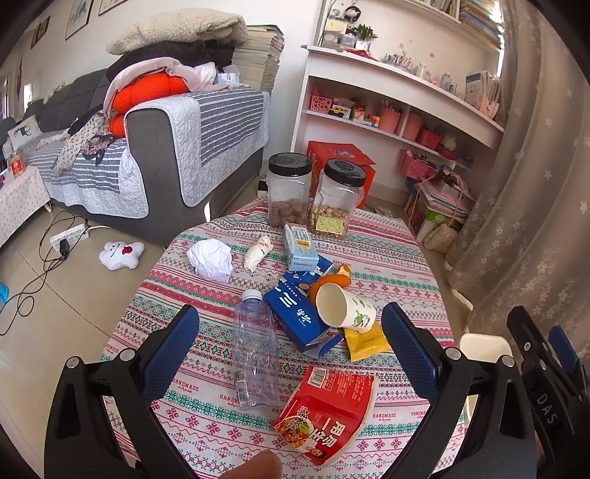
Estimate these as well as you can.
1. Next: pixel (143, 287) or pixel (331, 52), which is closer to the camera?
pixel (143, 287)
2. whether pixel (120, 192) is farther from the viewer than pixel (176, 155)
yes
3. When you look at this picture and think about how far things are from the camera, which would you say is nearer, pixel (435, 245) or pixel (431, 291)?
pixel (431, 291)
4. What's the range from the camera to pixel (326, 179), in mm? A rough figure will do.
447
